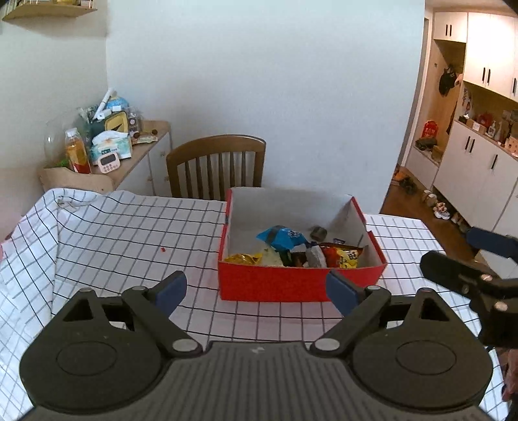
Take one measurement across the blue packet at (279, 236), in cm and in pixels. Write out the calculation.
Actual span ≈ 4.9 cm
Endpoints: (275, 225), (286, 250)
Apparent span = √((286 - 275)² + (250 - 225)²) = 27 px
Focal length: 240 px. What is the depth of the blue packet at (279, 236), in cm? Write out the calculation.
Distance = focal length · actual span / apparent span = 240 · 4.9 / 27 = 43.6 cm
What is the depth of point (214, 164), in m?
1.078
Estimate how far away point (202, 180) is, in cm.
107.3
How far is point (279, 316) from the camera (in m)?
0.393
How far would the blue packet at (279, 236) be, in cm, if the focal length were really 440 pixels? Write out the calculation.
Distance = focal length · actual span / apparent span = 440 · 4.9 / 27 = 79.9 cm
